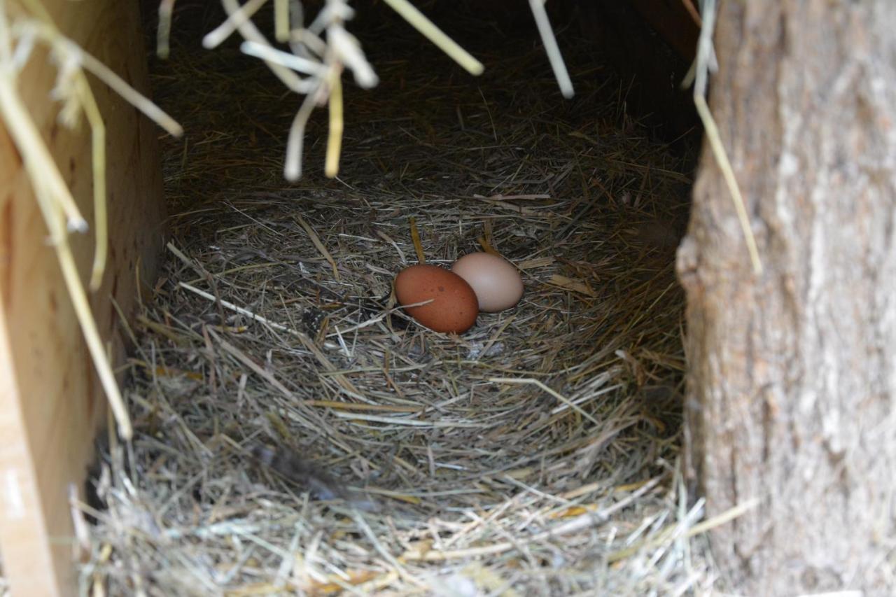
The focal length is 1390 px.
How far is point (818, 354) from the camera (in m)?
0.610
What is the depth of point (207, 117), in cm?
105.1
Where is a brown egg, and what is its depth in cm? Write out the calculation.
Pixel: (442, 296)
Endpoints: (397, 275), (475, 320)
Span in pixels = √((475 - 397)² + (320 - 275)²) = 90 px
Real span ≈ 5.5 cm
Distance from the camera = focal length × real span / span in pixels = 1390 × 5.5 / 90 = 84.9 cm
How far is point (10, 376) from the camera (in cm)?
58.9
